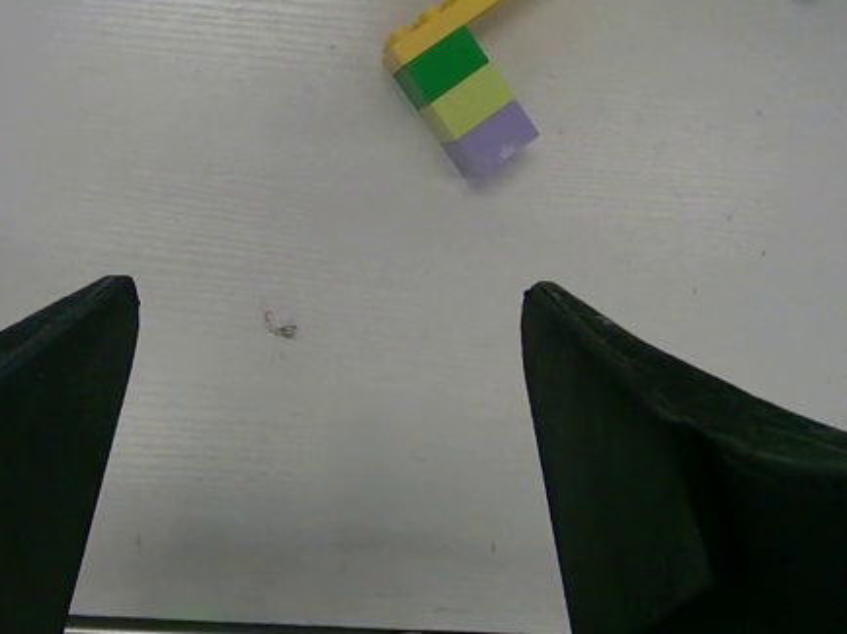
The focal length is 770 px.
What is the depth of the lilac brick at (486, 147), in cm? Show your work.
Real span: about 3.7 cm
Opposite edges: (457, 167), (530, 119)
Span in pixels = sqrt((530 - 457)^2 + (167 - 119)^2) = 87 px
Distance = focal length * real span / span in pixels = 770 * 3.7 / 87 = 32.7 cm
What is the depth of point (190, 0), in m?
0.34
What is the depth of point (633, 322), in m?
0.36
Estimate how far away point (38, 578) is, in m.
0.10
